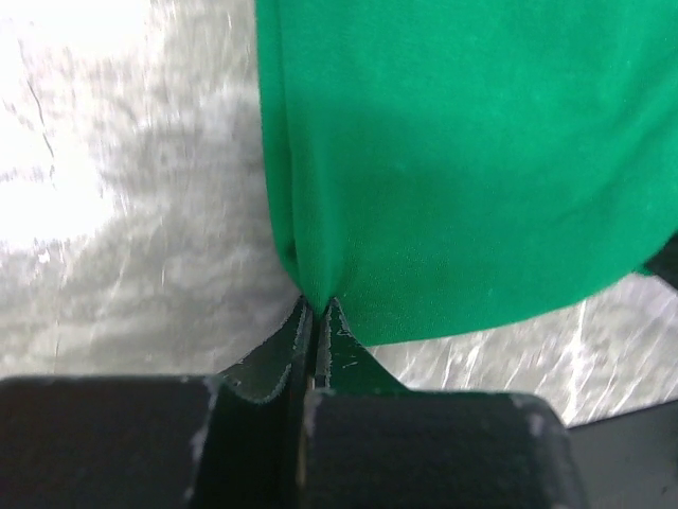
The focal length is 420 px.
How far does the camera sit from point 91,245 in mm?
120

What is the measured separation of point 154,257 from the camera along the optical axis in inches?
5.02

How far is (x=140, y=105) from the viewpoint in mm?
113

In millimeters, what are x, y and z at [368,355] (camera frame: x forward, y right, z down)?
(91, 7, 22)

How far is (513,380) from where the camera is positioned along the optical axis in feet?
0.696

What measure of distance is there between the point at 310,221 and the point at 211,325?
4.9 centimetres

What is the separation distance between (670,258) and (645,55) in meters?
0.092

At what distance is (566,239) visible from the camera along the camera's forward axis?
181 millimetres

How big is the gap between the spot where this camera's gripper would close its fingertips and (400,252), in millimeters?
36

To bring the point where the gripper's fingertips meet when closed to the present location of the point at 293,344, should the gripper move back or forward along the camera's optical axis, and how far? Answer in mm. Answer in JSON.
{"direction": "back", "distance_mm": 51}

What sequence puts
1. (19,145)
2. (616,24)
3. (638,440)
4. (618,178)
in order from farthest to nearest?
(638,440), (618,178), (616,24), (19,145)

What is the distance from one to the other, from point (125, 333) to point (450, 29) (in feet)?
0.468

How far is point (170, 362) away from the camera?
0.141 meters

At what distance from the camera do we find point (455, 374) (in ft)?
0.638

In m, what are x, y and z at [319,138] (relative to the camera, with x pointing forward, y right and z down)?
(0.131, -0.006, -0.038)

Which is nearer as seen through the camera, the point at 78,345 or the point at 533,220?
the point at 78,345

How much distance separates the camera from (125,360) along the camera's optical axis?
135mm

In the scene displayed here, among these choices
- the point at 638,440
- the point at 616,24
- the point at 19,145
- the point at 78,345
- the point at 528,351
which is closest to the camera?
the point at 19,145

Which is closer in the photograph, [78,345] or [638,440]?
[78,345]

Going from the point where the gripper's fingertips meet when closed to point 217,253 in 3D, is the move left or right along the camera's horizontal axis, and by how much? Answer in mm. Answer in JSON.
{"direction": "left", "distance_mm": 33}

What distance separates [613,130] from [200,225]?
0.544ft

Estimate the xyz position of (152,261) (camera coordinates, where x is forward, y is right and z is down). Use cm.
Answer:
(12.8, -5.7, 0.1)

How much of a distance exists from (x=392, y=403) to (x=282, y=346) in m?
0.068

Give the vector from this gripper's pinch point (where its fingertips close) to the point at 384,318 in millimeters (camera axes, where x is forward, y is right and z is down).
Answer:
(13, 24, 6)

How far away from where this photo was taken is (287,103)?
125 millimetres

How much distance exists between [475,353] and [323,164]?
0.390 feet
